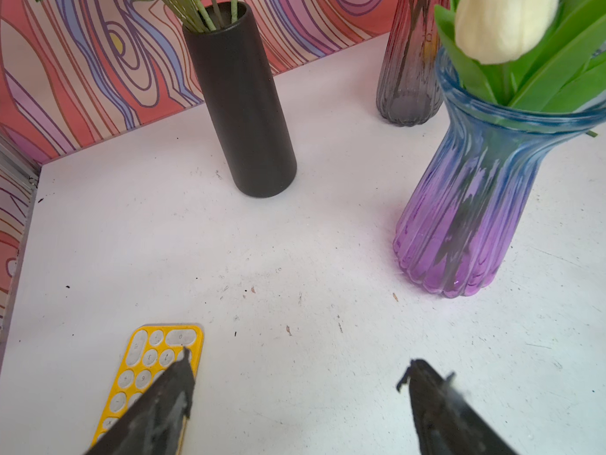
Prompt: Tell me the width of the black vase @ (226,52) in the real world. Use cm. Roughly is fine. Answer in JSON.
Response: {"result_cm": 8}

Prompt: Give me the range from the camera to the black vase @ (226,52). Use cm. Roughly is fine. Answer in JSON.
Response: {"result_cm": 28}

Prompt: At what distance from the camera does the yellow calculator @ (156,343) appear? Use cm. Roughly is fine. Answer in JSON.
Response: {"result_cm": 33}

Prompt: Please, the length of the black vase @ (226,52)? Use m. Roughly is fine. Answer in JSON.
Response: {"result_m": 0.20}

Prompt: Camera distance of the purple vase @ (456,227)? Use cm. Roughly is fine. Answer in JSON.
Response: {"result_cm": 24}

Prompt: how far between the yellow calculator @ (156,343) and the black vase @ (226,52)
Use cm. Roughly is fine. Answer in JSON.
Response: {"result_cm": 30}

